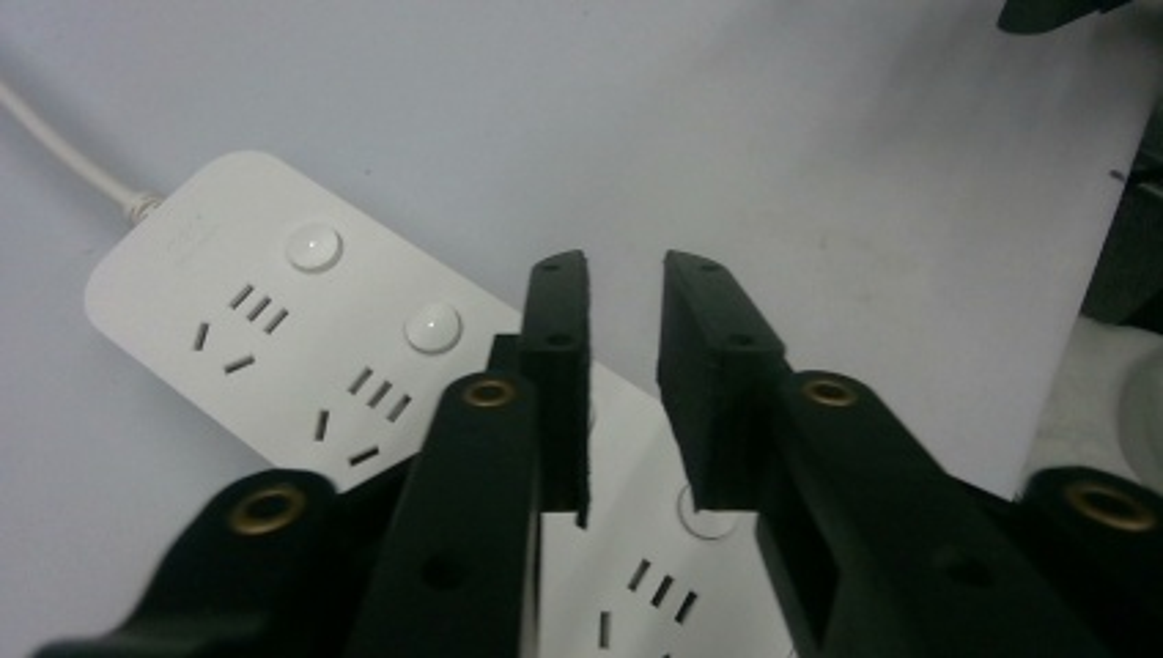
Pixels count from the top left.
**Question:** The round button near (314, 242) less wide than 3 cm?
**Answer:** yes

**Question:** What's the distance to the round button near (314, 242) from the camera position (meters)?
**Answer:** approximately 0.167 m

